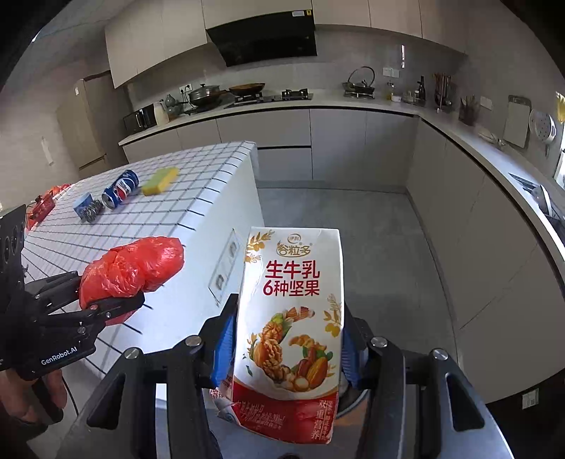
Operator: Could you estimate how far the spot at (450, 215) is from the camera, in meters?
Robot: 0.974 meters
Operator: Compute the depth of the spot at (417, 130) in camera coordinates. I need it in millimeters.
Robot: 1279 millimeters
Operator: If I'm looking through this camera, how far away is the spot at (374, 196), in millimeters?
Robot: 1763 millimeters
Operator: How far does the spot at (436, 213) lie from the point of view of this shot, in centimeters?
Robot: 115.4 centimeters
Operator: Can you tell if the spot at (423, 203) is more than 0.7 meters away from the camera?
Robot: yes
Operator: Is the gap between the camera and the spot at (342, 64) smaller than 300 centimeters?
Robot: yes
